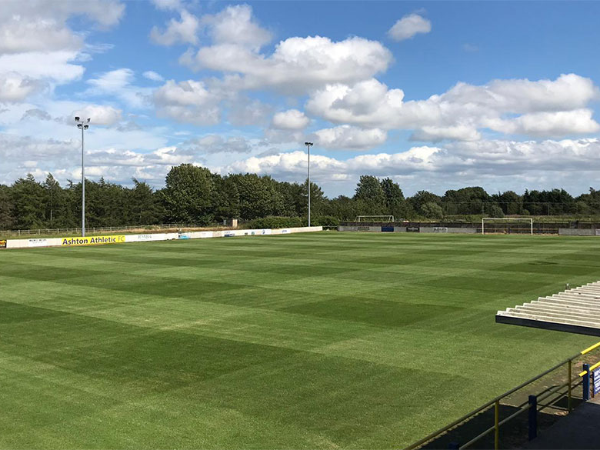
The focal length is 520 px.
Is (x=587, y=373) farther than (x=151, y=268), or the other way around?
(x=151, y=268)

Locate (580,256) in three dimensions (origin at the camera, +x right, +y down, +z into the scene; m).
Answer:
(23.98, 2.72, 46.22)

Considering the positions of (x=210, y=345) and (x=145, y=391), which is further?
(x=210, y=345)

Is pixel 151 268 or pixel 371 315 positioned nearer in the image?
pixel 371 315

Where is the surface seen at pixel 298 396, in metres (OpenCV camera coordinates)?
(-0.06, 4.07, 12.28)

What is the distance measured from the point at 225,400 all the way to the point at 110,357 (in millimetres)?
5197

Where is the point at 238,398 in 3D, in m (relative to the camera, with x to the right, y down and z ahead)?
(-1.47, 4.09, 12.09)

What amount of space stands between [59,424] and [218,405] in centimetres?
337

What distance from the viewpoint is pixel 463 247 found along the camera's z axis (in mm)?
57326

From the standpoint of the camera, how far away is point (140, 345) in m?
16.7

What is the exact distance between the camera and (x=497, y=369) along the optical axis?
14637 millimetres

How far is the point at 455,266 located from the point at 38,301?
92.1ft

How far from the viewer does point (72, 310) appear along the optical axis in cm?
2220

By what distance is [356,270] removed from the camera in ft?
120

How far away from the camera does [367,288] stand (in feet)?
94.1

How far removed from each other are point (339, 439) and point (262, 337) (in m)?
8.13

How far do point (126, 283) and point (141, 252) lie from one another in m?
21.9

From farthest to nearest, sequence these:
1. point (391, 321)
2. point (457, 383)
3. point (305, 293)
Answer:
point (305, 293) → point (391, 321) → point (457, 383)

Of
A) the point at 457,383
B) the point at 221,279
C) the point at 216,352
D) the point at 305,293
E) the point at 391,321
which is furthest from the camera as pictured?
the point at 221,279

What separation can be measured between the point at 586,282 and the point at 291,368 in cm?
2327

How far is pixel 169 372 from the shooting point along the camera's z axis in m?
14.0

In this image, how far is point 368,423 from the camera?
10.8 meters

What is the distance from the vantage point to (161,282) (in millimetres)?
30581
